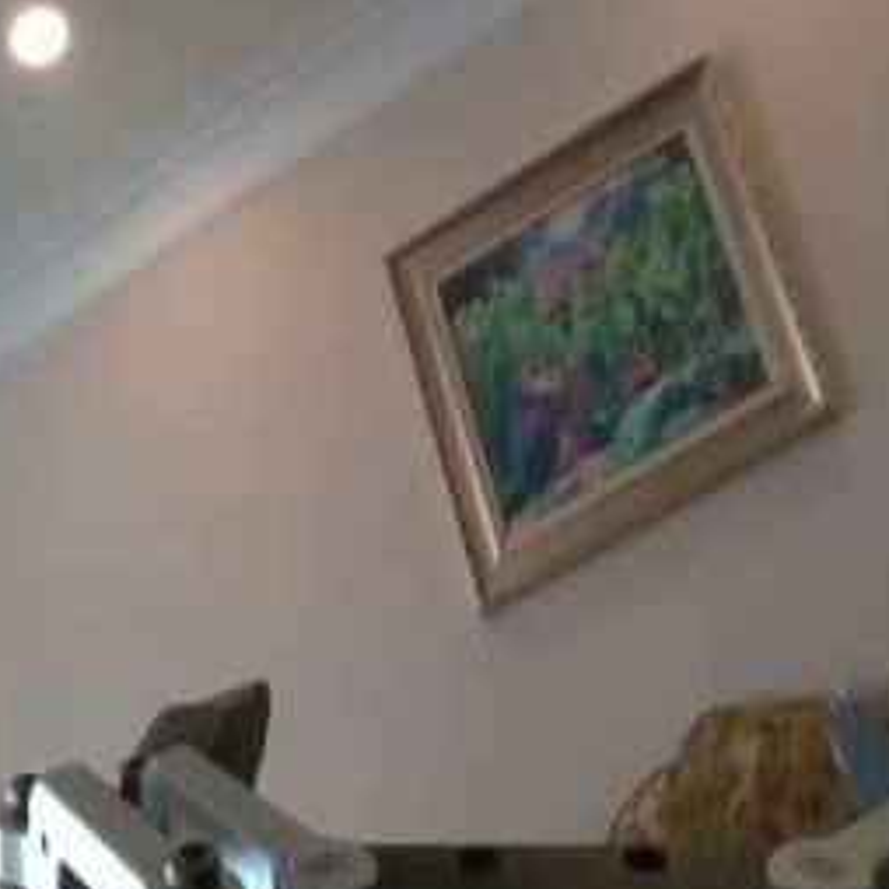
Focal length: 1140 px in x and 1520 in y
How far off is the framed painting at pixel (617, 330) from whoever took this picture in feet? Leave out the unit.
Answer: 8.0
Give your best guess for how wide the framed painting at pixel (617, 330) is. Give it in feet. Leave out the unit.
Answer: 2.6
